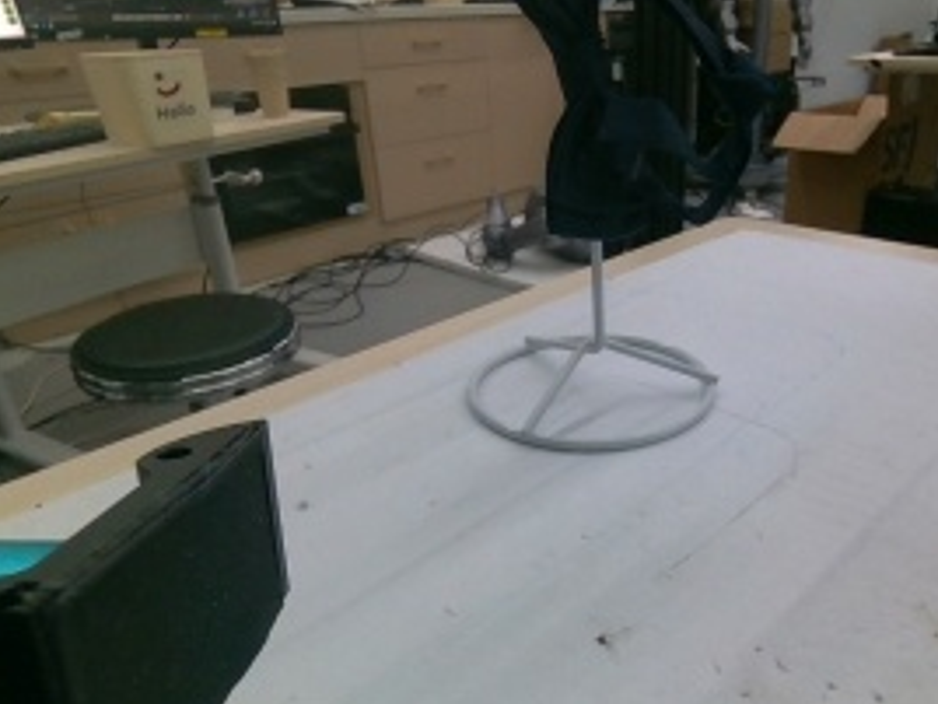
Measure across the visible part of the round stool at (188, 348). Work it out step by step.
True span ≈ 30.8 cm
Edge pixels: (75, 348), (295, 348)
Span in the image = 295 - 75 = 220 px
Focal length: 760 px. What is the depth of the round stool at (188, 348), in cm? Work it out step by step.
Depth = focal length × true span / span in the image = 760 × 30.8 / 220 = 106.4 cm
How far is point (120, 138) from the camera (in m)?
1.313
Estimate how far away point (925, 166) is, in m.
2.370
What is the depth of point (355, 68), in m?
2.574
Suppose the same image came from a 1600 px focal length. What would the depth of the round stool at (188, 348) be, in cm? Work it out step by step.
Depth = focal length × true span / span in the image = 1600 × 30.8 / 220 = 224.0 cm
